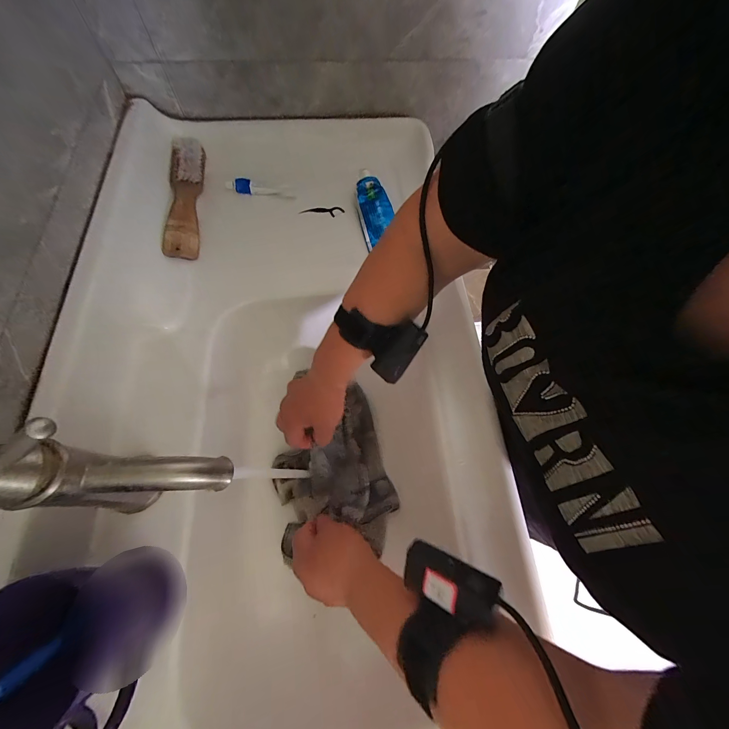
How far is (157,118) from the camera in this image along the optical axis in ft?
1.51

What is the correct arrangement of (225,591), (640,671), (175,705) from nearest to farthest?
(640,671) → (175,705) → (225,591)

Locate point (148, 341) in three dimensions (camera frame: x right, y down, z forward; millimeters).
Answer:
(-276, -30, 401)

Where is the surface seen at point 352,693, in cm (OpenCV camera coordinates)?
(-1.3, 33.8, 32.3)

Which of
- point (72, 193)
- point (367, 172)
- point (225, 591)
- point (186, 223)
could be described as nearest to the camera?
point (72, 193)

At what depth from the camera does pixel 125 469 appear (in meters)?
0.25

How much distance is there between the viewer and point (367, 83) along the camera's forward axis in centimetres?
48.6

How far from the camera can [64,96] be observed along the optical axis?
0.34 m

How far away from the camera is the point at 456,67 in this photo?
485mm

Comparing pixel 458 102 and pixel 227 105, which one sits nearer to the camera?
pixel 227 105

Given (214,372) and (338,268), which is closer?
(214,372)

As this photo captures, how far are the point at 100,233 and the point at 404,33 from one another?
19.58 inches

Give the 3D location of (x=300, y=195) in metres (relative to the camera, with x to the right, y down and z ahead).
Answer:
(-0.103, -0.270, 0.501)

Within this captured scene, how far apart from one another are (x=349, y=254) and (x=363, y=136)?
19.3 centimetres

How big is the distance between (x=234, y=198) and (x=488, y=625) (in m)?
0.60

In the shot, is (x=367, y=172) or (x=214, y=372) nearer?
(x=214, y=372)

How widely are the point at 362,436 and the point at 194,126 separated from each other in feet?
1.78

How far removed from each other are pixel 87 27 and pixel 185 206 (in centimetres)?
19.7

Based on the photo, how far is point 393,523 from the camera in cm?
43.5

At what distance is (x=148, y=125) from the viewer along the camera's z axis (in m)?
0.46

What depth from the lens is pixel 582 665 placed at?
20.8cm

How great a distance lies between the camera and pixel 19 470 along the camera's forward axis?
0.674ft

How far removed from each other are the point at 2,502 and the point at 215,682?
280 millimetres
